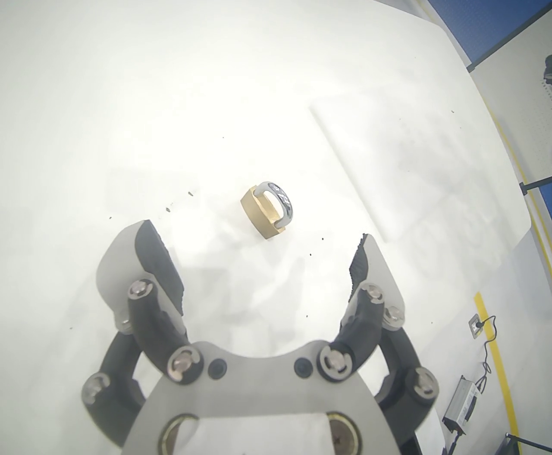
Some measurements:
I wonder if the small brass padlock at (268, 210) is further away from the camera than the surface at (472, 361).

No.

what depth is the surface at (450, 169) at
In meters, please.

0.345 m.

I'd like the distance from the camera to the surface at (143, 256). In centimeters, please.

9.0 cm.

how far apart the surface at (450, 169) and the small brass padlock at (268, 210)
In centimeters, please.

37.7 cm.

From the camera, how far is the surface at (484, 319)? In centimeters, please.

123.8 cm.

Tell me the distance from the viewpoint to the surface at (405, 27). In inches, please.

16.1 in.

